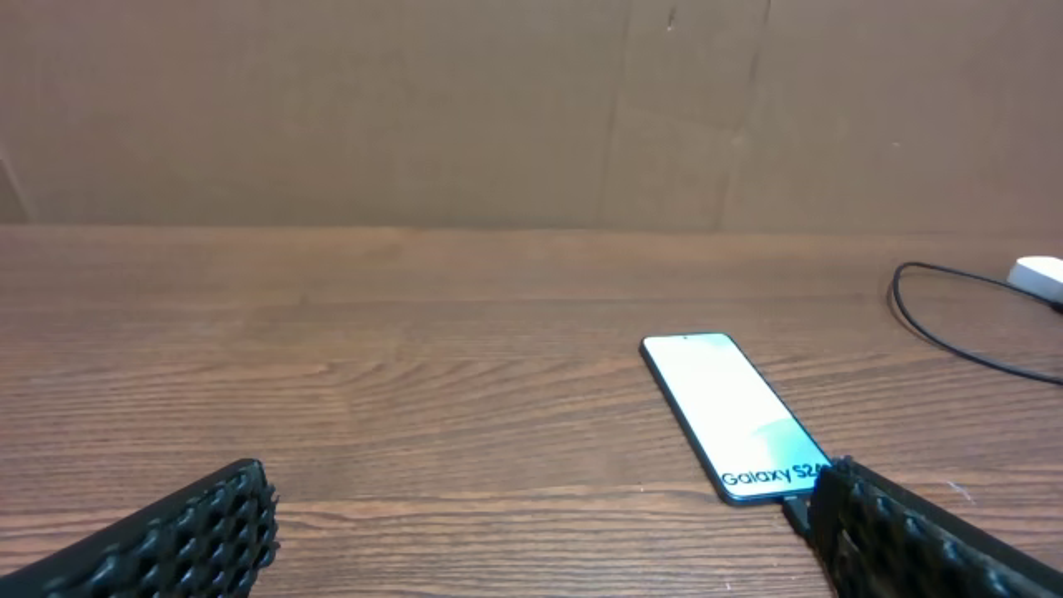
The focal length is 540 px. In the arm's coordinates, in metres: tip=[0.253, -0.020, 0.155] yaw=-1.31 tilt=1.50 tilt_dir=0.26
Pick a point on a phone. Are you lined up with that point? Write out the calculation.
Phone: pixel (758, 450)
Where the gripper would land if lowered vertically: below the picture
Error right in the picture ≈ 0.147 m
Error up in the picture ≈ 0.169 m
Picture right, in the arm's axes = (cos(yaw), sin(yaw)) = (cos(-1.31), sin(-1.31)) = (0.258, -0.966)
Picture up, in the arm's axes = (-sin(yaw), cos(yaw)) = (0.966, 0.258)
Move = error right × picture right + error up × picture up = 0.147 × (0.258, -0.966) + 0.169 × (0.966, 0.258) = (0.201, -0.098) m
Target = tip + move = (0.253, -0.020) + (0.201, -0.098) = (0.454, -0.118) m
Distance to move = √(0.201² + (-0.098)²) = 0.224 m
Lined up (within 0.02 m)? 0.224 ≥ 0.02, so no
